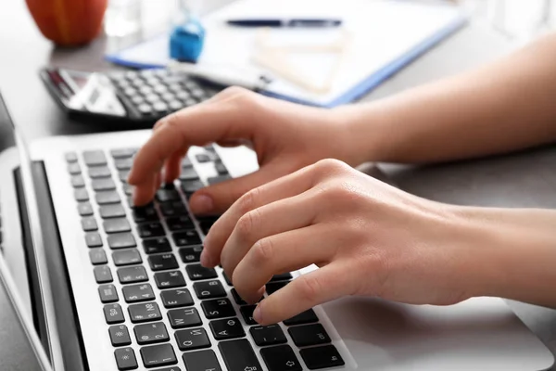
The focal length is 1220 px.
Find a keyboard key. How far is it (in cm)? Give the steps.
Pixel: (158, 355)
Edge pixels: (141, 356), (175, 355)
Apparent size = √((175 − 141)² + (356 − 355)²) = 34 px
True size ≈ 1.3 cm
Distance from the camera = focal length × true size / apparent size = 1220 × 1.3 / 34 = 46.6 cm
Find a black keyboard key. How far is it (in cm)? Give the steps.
Pixel: (268, 335)
Edge pixels: (249, 331), (286, 339)
Apparent size = √((286 − 249)² + (339 − 331)²) = 38 px
True size ≈ 1.5 cm
Distance from the camera = focal length × true size / apparent size = 1220 × 1.5 / 38 = 48.2 cm
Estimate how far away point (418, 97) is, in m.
0.631
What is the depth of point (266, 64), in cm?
71.1
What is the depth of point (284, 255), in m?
0.485
